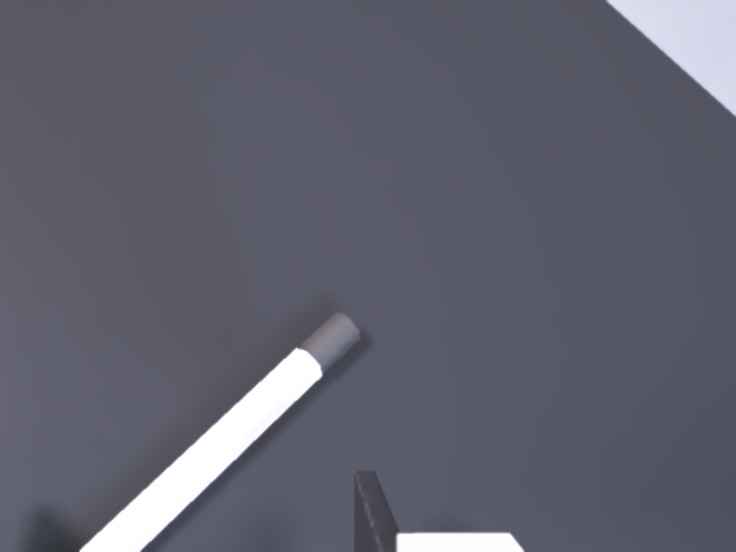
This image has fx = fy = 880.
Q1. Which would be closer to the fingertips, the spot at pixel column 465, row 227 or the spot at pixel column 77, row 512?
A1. the spot at pixel column 77, row 512

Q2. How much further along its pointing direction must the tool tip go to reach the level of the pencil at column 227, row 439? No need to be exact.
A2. 0.03 m

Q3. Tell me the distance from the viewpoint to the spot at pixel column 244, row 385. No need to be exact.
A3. 0.21 m

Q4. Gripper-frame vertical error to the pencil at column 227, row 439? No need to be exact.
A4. up: 0.01 m

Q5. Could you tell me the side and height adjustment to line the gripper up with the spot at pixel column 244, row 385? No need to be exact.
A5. right: 0.02 m, then up: 0.02 m

